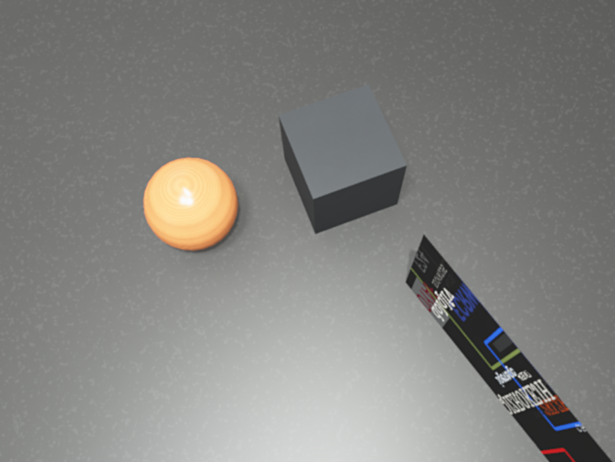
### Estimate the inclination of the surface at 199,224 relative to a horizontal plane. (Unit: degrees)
52

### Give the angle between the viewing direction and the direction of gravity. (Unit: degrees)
21

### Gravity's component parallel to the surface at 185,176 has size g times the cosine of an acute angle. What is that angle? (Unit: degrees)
77

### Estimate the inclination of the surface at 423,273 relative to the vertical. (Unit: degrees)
0

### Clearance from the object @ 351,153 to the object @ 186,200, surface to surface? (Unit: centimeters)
2.7

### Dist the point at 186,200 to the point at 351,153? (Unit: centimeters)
6.9

